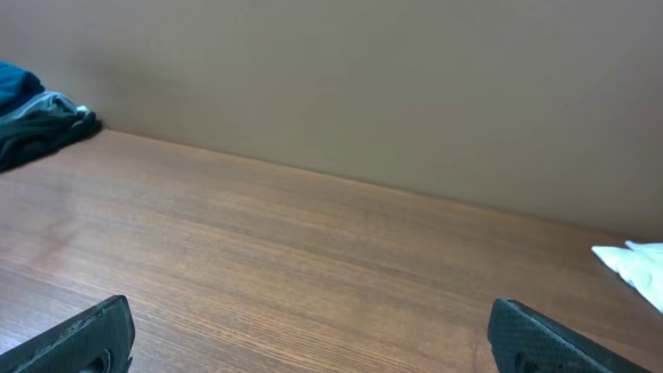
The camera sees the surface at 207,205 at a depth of 51.1 centimeters.
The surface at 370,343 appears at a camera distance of 33.2 centimeters.
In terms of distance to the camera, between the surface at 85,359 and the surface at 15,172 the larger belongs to the surface at 15,172.
